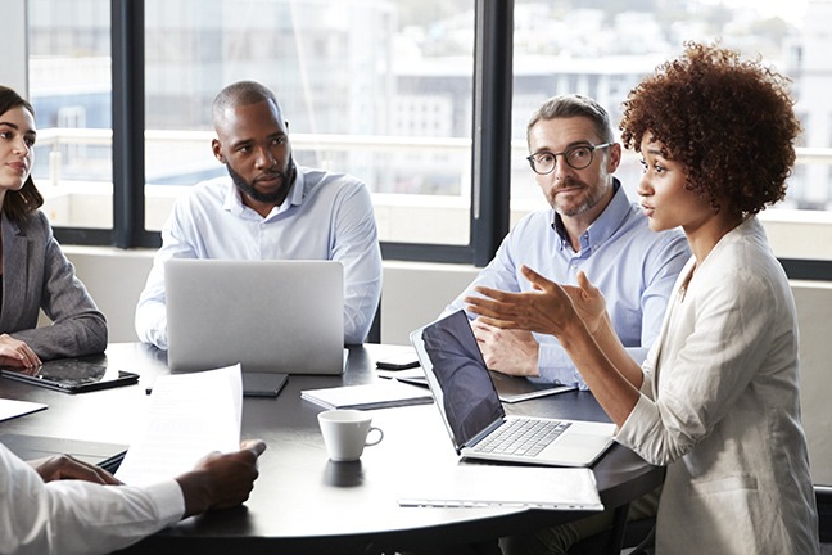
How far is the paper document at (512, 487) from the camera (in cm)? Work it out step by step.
Edges: (399, 484), (597, 488)
Physical size ≈ 29.1 cm
Size in pixels = sqrt((597 - 399)^2 + (488 - 484)^2) = 198 px
Focal length ≈ 1240 px
Depth = focal length * physical size / size in pixels = 1240 * 29.1 / 198 = 182.2 cm
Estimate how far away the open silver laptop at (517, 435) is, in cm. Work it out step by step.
Edges: (413, 332), (589, 467)
Physical size ≈ 38.0 cm
Size in pixels = sqrt((589 - 413)^2 + (467 - 332)^2) = 222 px
Depth = focal length * physical size / size in pixels = 1240 * 38.0 / 222 = 212.3 cm
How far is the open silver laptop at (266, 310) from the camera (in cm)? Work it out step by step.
Edges: (166, 317), (345, 319)
Physical size ≈ 37.2 cm
Size in pixels = sqrt((345 - 166)^2 + (319 - 317)^2) = 179 px
Depth = focal length * physical size / size in pixels = 1240 * 37.2 / 179 = 257.7 cm
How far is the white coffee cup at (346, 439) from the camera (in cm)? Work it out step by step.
Edges: (321, 436), (384, 436)
Physical size ≈ 10.0 cm
Size in pixels = 384 - 321 = 63 px
Depth = focal length * physical size / size in pixels = 1240 * 10.0 / 63 = 196.8 cm
